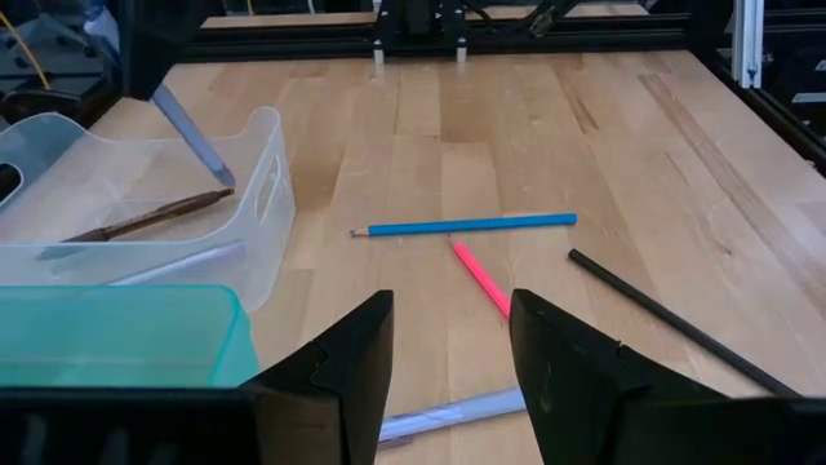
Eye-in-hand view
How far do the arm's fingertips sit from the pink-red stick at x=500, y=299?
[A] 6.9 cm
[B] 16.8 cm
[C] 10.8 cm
B
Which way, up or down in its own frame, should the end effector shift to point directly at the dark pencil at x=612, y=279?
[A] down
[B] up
A
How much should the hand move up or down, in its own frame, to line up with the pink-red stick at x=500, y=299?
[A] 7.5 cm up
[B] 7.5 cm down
B
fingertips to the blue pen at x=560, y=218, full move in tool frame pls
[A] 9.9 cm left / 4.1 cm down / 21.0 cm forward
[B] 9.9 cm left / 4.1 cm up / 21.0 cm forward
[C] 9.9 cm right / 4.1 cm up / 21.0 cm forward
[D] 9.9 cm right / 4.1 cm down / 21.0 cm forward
D
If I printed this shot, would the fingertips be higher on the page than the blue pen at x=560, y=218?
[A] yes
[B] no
B
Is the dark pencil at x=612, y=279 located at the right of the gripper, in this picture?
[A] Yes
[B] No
A
